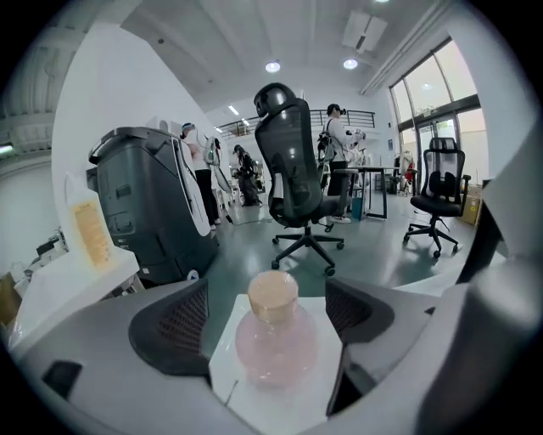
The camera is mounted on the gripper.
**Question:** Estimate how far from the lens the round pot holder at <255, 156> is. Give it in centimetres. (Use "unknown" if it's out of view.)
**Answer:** unknown

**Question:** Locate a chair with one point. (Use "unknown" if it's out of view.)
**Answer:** <292, 169>

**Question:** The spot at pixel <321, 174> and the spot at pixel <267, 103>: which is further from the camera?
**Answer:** The spot at pixel <321, 174>, it's more distant.

